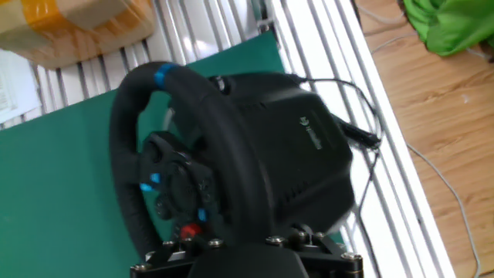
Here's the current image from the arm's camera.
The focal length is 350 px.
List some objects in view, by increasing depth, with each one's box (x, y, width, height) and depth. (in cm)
1. black racing steering wheel: [109, 62, 164, 196]; 25.7 cm
2. cardboard box: [0, 0, 154, 69]; 49.0 cm
3. green mat: [0, 34, 283, 244]; 55.8 cm
4. white paper sheet: [0, 49, 40, 74]; 59.7 cm
5. green plastic bag: [404, 0, 90, 56]; 128.4 cm
6. white cable: [357, 4, 47, 21]; 140.7 cm

